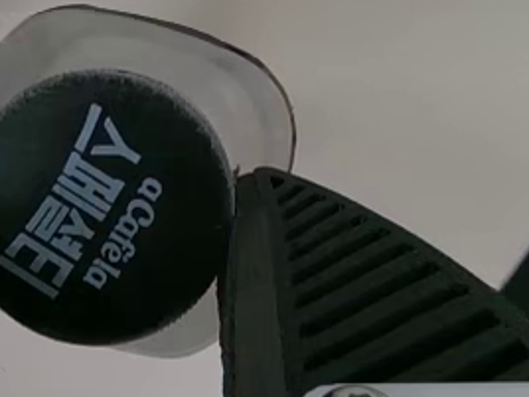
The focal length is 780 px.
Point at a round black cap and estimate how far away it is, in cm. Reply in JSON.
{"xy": [99, 178], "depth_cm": 10.6}
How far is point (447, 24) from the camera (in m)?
0.338
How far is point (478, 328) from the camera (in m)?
0.082
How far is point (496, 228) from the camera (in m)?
0.322
